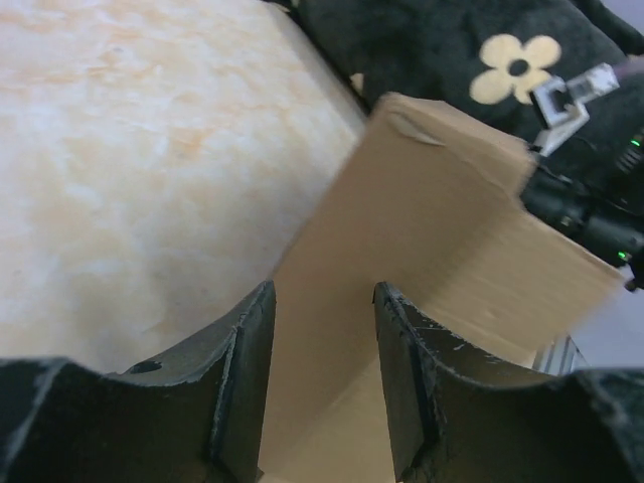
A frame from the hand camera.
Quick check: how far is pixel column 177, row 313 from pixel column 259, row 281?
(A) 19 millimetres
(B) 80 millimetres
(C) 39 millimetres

B

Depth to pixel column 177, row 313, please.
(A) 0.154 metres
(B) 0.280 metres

B

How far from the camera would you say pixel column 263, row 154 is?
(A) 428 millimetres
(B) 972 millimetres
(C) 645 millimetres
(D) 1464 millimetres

A

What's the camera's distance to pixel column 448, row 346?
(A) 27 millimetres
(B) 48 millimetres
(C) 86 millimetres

C

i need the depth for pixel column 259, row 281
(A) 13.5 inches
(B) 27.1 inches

A

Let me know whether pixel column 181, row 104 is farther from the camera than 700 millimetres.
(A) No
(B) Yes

A

